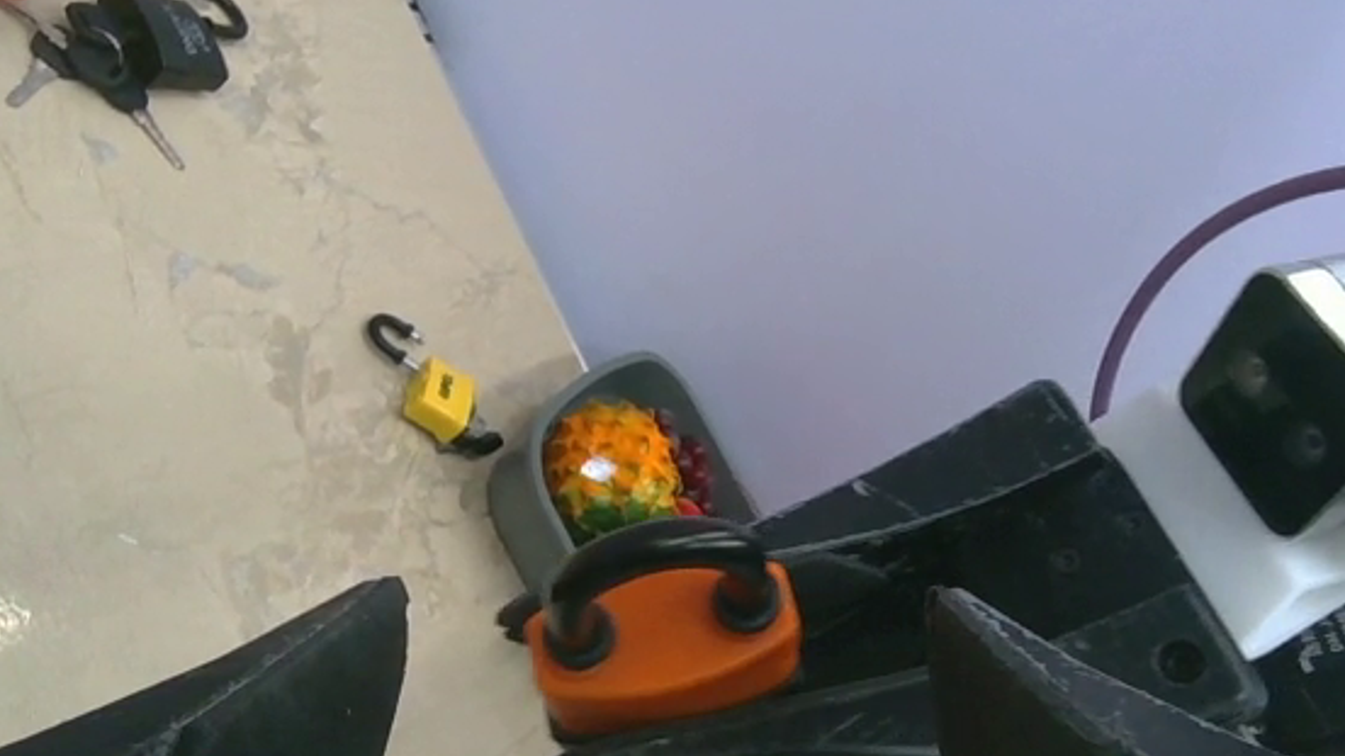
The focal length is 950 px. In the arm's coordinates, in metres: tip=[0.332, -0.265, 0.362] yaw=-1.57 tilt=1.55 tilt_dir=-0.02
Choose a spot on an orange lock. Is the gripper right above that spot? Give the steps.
Orange lock: at (667, 621)
Going straight down, the gripper lands at: (661, 601)
Offset right in the image ≈ 0.004 m
Offset up in the image ≈ -0.001 m
Image right, in the arm's axes = (cos(yaw), sin(yaw)) = (cos(-1.57), sin(-1.57)) = (0.001, -1.000)
Image up, in the arm's axes = (-sin(yaw), cos(yaw)) = (1.000, 0.001)
Move = offset right × image right + offset up × image up = 0.004 × (0.001, -1.000) + (-0.001) × (1.000, 0.001) = (-0.001, -0.004) m
New position = tip + move = (0.332, -0.265) + (-0.001, -0.004) = (0.331, -0.269) m
Length of the move = √((-0.001)² + (-0.004)²) = 0.004 m
Lined up (within 0.02 m)? 0.004 < 0.02, so yes
